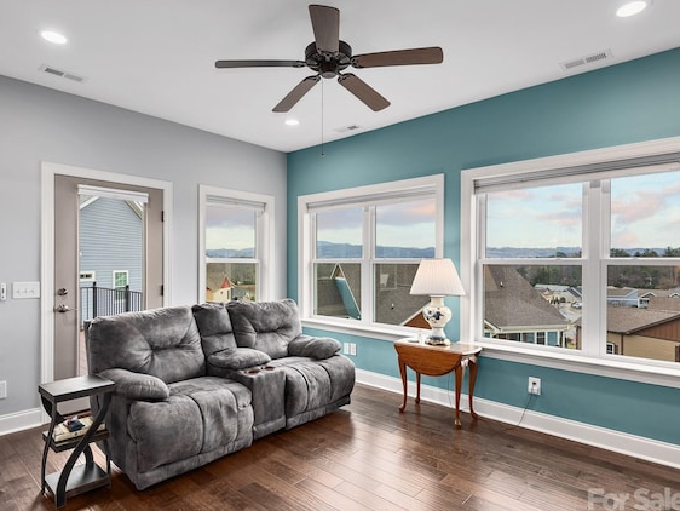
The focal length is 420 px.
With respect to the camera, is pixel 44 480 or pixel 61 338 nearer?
pixel 44 480

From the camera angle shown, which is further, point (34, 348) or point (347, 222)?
point (347, 222)

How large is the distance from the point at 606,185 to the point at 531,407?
1800mm

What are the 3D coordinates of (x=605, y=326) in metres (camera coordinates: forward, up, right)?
(3.23, -0.53, 1.99)

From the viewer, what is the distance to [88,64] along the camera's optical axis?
3035 millimetres

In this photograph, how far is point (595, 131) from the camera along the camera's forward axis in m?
3.19

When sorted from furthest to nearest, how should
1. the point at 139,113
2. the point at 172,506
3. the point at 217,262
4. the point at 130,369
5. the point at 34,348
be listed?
the point at 217,262
the point at 139,113
the point at 34,348
the point at 130,369
the point at 172,506

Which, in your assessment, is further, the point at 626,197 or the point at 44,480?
the point at 626,197

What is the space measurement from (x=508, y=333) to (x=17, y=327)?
4.05m

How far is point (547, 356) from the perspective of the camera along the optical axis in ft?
11.0

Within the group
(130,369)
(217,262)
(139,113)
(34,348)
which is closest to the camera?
(130,369)

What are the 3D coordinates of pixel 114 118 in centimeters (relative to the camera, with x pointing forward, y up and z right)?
(384, 125, -207)

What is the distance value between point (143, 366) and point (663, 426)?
354cm

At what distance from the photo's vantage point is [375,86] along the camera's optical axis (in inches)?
137

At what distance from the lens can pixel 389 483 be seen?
252 centimetres

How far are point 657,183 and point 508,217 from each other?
104cm

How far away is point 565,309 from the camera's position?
3.44m

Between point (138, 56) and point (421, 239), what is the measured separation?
290 centimetres

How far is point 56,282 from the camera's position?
3439 mm

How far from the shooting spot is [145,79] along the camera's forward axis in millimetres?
3288

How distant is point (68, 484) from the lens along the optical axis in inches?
90.1

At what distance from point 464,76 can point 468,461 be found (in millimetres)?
2775

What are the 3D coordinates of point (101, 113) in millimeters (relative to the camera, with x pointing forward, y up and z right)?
(3753, 1268, -2139)
